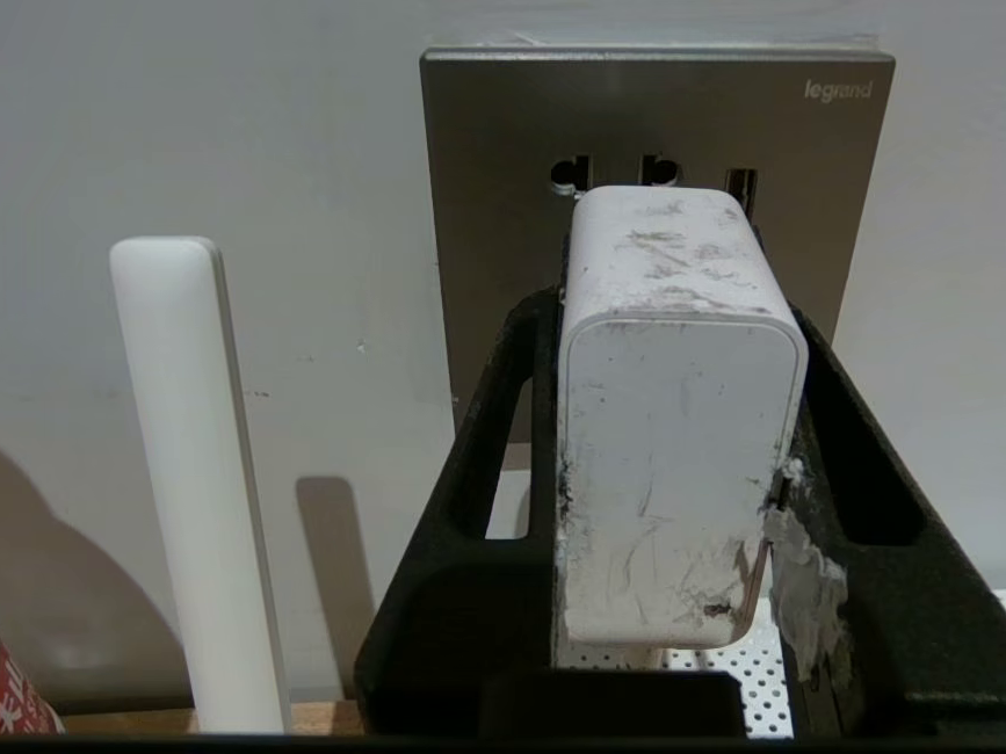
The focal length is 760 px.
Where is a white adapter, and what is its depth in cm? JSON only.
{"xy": [684, 352], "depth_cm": 8.8}
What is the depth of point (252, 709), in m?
0.126
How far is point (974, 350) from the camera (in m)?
0.191
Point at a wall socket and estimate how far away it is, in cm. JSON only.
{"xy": [745, 120], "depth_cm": 14.6}
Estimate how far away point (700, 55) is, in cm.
14.1
